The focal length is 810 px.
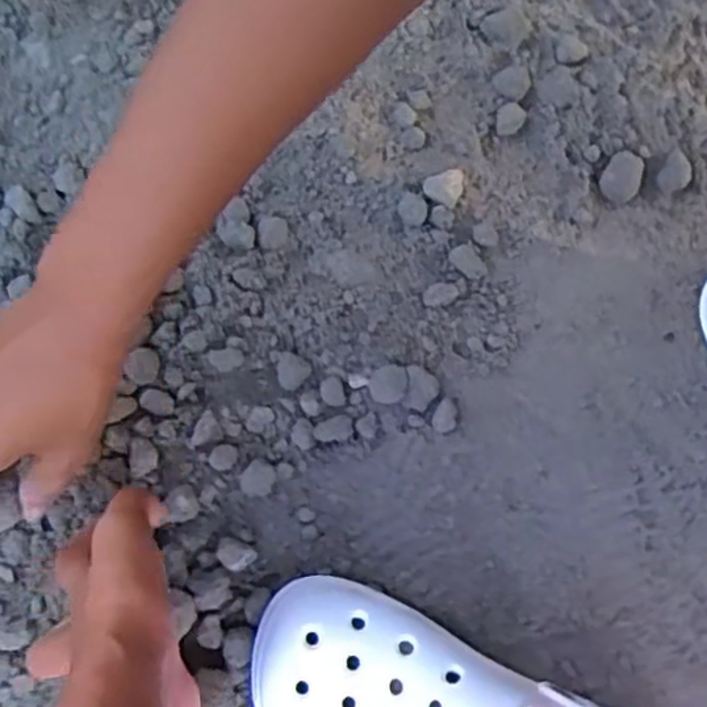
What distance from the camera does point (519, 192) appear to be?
52.9 cm

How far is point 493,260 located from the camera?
51.8 centimetres

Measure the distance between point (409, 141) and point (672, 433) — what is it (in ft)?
0.804

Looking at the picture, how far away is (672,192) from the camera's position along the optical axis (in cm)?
53.1

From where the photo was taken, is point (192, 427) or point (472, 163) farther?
point (472, 163)

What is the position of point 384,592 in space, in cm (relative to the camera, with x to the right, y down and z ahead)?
(1.7, 13.5, 47.1)

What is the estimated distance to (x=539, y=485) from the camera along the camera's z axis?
47.8 centimetres

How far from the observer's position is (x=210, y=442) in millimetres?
478

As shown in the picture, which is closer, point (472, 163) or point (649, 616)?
point (649, 616)

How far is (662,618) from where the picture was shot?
466 millimetres

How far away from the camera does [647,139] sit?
532mm

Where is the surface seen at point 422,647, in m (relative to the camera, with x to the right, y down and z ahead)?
(0.035, 0.147, 0.418)

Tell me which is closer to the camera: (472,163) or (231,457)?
(231,457)

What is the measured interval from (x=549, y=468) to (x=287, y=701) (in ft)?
0.635

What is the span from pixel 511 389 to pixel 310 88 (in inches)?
9.82

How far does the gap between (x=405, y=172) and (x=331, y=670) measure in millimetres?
304

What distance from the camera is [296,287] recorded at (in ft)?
1.656

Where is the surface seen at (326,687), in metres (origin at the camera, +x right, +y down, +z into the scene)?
(-0.014, 0.166, 0.414)

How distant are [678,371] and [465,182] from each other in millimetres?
176

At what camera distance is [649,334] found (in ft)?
1.660

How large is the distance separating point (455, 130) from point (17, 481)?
0.343 metres
